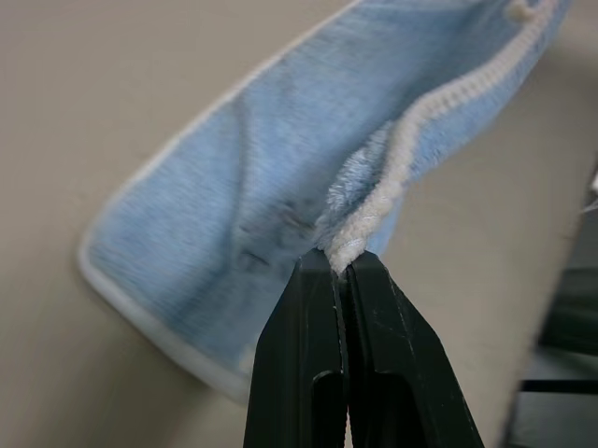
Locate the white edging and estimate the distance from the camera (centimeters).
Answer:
(392, 188), 9.3 centimeters

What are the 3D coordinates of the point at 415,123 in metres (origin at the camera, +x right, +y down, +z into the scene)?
(0.033, -0.029, 0.105)

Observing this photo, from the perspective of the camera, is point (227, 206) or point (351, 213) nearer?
point (351, 213)

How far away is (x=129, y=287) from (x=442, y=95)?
0.465ft

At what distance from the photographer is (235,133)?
8.42 inches

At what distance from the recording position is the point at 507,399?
0.156m

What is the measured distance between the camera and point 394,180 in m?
0.094

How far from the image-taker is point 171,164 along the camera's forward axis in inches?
7.75

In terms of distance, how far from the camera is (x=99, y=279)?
6.24 inches

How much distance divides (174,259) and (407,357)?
0.427 feet

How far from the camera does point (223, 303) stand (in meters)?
0.161

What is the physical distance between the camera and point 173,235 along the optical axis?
172mm

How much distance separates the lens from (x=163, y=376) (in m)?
0.142

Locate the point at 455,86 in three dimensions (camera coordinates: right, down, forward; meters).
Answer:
(0.047, -0.042, 0.110)

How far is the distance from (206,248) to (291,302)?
0.109 metres

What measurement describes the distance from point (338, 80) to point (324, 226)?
17.8cm

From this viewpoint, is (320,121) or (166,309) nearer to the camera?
(166,309)

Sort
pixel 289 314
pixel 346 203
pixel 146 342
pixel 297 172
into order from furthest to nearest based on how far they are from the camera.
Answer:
pixel 297 172, pixel 146 342, pixel 346 203, pixel 289 314
